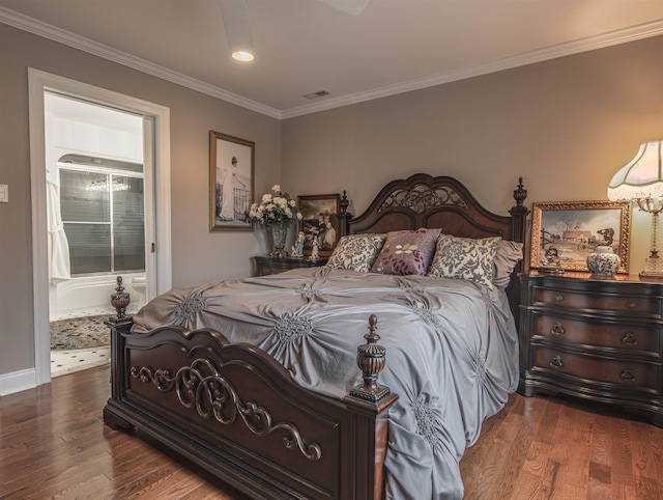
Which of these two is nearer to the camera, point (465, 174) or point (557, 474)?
point (557, 474)

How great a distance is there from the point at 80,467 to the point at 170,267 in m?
2.01

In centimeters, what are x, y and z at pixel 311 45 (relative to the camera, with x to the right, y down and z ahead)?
(-15, -157, 300)

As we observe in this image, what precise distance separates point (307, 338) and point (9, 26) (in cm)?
301

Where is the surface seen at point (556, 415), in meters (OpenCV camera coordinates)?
(1.40, 1.03, 2.43)

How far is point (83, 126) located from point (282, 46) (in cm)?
393

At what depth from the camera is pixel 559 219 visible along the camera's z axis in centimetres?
304

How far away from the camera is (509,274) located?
2.89 meters

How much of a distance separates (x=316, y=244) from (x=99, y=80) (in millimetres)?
2425

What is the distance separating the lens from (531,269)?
10.3 ft

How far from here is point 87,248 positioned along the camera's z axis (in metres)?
5.66

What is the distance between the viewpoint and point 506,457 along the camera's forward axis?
1.94m

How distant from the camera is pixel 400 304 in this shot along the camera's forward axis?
6.14 ft

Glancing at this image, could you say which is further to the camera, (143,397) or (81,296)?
(81,296)

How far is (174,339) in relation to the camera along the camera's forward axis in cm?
192

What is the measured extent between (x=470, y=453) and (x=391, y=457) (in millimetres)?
918

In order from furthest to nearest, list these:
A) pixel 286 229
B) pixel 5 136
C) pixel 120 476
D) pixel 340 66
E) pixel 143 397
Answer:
pixel 286 229
pixel 340 66
pixel 5 136
pixel 143 397
pixel 120 476

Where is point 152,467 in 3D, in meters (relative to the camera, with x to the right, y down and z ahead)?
(-0.85, 1.04, 1.87)

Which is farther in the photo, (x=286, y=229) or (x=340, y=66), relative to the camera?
(x=286, y=229)

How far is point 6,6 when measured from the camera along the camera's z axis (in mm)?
2564

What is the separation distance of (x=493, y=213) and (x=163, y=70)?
316cm

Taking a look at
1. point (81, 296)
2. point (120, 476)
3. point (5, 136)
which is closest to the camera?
point (120, 476)

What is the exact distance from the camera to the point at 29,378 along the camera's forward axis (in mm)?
2807
